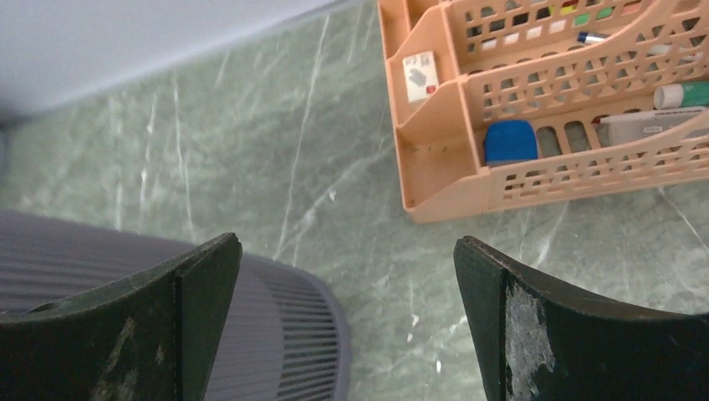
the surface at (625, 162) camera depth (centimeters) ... 25.2
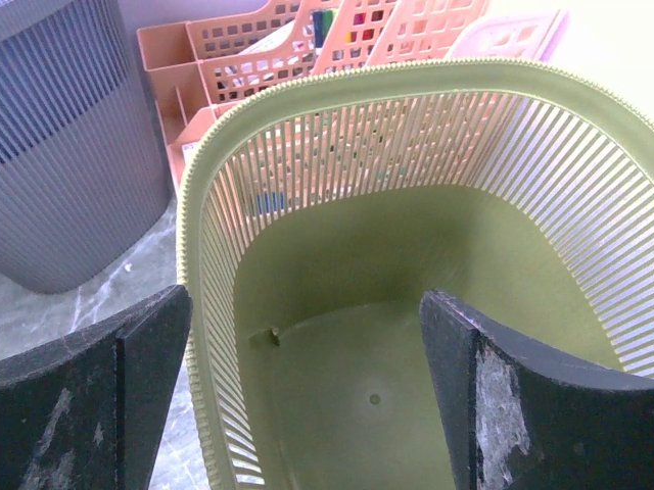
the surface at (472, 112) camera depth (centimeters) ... 26.6
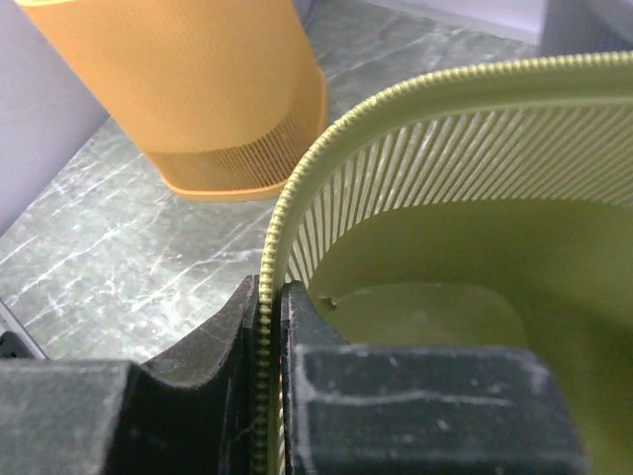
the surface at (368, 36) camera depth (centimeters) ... 65.1
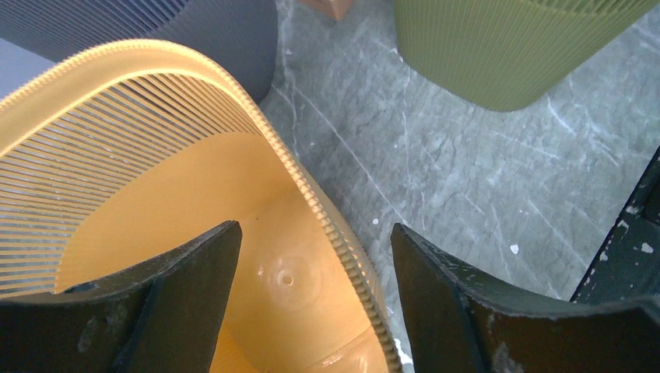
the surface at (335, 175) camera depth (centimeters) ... 43.3
